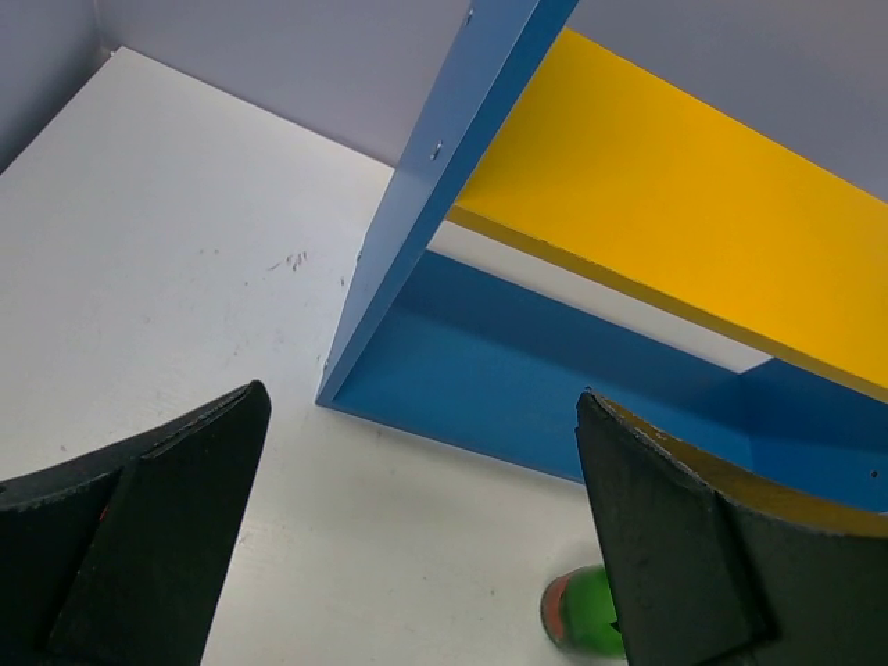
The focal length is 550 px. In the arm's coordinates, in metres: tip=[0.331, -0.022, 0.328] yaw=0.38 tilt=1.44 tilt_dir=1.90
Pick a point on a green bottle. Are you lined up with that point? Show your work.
Green bottle: at (577, 611)
Going straight down, the gripper lands at: (264, 565)
Gap right in the image ≈ 0.229 m
Gap up in the image ≈ -0.023 m
Image right, in the arm's axes = (cos(yaw), sin(yaw)) = (cos(0.38), sin(0.38)) = (0.929, 0.371)
Image up, in the arm's axes = (-sin(yaw), cos(yaw)) = (-0.371, 0.929)
Move = gap right × image right + gap up × image up = 0.229 × (0.929, 0.371) + (-0.023) × (-0.371, 0.929) = (0.221, 0.064) m
Goal = tip + move = (0.331, -0.022) + (0.221, 0.064) = (0.552, 0.042) m
Distance to move = √(0.221² + 0.064²) = 0.230 m
Lined up (within 0.02 m)? 0.230 ≥ 0.02, so no
